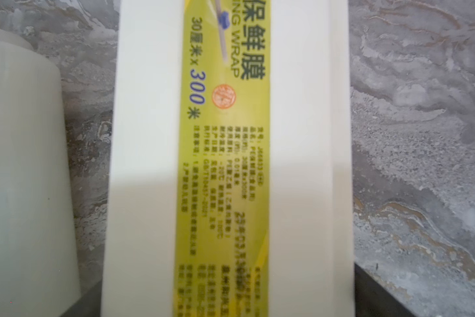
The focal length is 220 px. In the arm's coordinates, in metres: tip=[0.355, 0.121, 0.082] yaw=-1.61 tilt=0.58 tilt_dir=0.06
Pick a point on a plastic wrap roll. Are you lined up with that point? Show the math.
Plastic wrap roll: pixel (7, 272)
Spot straight below the gripper: (238, 275)
Gap right in the image ≈ -0.130 m
Gap up in the image ≈ -0.011 m
Image right, in the arm's axes = (cos(yaw), sin(yaw)) = (cos(-1.61), sin(-1.61)) = (-0.039, -0.999)
Image up, in the arm's axes = (-sin(yaw), cos(yaw)) = (0.999, -0.039)
Move = gap right * image right + gap up * image up = -0.130 * (-0.039, -0.999) + (-0.011) * (0.999, -0.039) = (-0.006, 0.130) m
New position = tip + move = (0.355, 0.121) + (-0.006, 0.130) = (0.349, 0.251) m
Length of the move = sqrt((-0.006)^2 + 0.130^2) = 0.130 m
Lined up (within 0.02 m)? 0.130 >= 0.02, so no
